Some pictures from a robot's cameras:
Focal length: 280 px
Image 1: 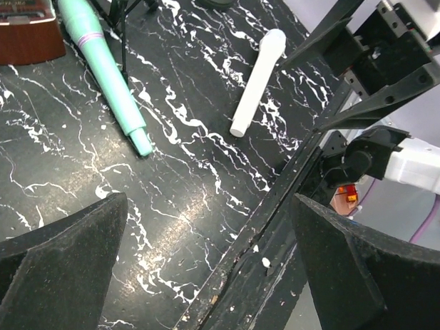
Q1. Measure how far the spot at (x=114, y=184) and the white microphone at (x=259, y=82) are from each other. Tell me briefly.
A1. Somewhere around 0.298 m.

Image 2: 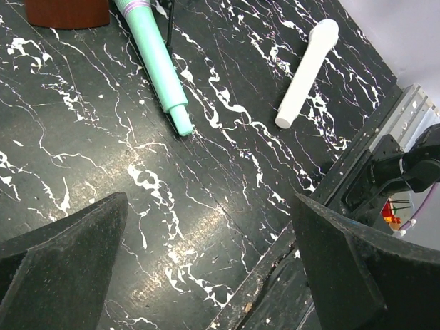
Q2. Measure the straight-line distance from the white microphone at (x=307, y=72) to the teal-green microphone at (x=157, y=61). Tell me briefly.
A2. About 0.244 m.

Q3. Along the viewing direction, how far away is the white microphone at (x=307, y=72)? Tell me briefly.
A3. It's about 0.452 m away.

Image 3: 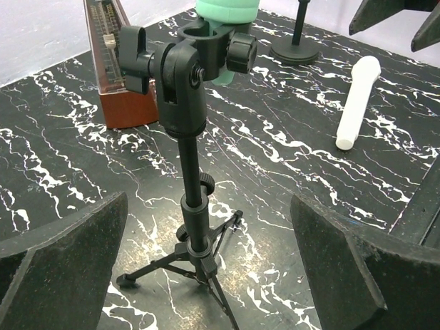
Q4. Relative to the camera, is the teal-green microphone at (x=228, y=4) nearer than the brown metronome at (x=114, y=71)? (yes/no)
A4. yes

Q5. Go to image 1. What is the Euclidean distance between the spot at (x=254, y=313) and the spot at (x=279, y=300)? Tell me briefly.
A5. About 0.050 m apart.

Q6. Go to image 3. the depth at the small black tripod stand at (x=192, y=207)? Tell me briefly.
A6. Around 0.187 m.

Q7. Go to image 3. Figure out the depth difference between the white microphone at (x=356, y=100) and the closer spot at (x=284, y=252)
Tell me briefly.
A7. It's 0.140 m farther away.

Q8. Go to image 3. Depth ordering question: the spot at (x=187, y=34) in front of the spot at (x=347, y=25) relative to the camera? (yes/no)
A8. yes

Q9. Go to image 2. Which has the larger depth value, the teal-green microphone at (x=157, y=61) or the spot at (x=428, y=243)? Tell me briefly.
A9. The spot at (x=428, y=243) is further.

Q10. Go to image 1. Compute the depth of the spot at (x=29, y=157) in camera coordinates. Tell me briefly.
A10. Maybe 0.332 m.

